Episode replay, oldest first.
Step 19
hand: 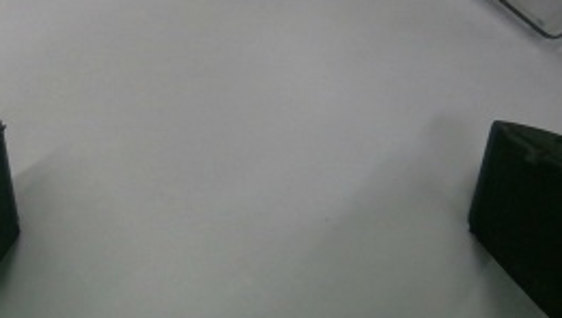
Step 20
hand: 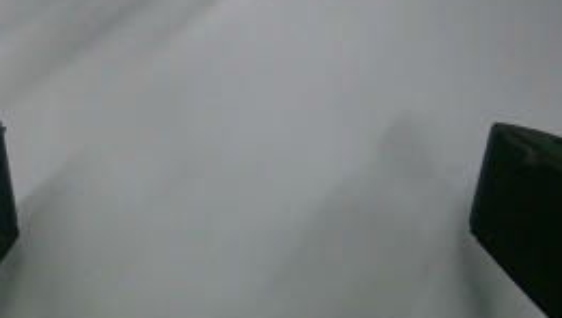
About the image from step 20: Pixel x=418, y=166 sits 11.8 cm from the camera.
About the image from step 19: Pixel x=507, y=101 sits 11.5 cm from the camera.
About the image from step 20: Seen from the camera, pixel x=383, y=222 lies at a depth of 11.1 cm.
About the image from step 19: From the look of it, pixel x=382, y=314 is 9.3 cm from the camera.
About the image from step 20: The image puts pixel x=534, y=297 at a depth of 8.1 cm.
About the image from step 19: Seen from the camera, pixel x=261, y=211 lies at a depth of 9.7 cm.
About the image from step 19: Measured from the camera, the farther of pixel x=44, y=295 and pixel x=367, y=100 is pixel x=367, y=100.
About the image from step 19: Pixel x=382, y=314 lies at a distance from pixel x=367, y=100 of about 4.6 cm.
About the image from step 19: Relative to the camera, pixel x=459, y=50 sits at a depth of 11.9 cm.
